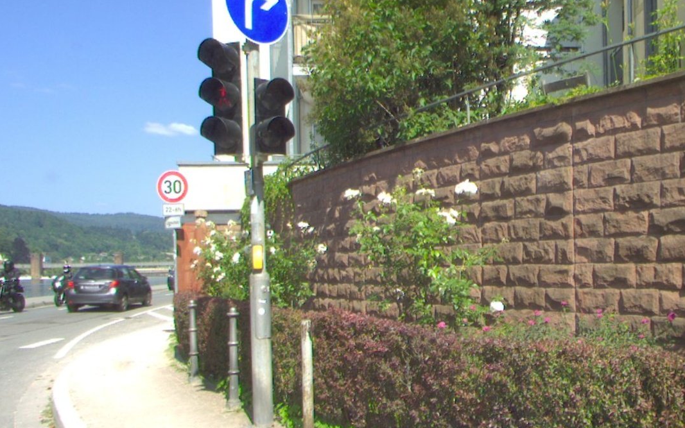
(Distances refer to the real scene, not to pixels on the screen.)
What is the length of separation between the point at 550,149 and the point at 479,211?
3.01 ft

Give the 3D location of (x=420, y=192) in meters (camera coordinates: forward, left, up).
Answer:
(6.27, -0.79, 0.21)

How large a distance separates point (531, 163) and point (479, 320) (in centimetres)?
130

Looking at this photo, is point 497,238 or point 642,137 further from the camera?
point 497,238

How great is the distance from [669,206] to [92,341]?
39.2 ft

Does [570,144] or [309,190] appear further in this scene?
[309,190]

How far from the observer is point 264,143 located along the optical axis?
5.05 m

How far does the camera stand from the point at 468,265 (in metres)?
5.06

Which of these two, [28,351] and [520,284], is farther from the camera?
[28,351]

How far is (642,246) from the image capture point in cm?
414

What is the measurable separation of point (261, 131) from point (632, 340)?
308 centimetres

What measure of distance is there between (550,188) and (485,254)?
0.77 meters

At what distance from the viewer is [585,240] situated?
4.56 meters

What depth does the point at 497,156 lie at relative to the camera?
5.36 metres

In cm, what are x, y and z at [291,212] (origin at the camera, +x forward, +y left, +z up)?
(941, 71, 2)

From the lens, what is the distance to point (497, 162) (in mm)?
5326

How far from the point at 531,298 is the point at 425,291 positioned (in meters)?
0.88

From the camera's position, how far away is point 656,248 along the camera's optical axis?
13.4ft

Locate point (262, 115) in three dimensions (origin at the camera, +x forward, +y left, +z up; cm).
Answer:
(518, 60, 73)

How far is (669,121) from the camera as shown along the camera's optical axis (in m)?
4.04

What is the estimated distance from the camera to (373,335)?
4.24 metres

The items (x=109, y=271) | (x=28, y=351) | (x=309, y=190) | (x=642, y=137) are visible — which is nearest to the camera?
(x=642, y=137)

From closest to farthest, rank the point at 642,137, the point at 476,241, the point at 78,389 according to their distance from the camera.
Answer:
the point at 642,137, the point at 476,241, the point at 78,389
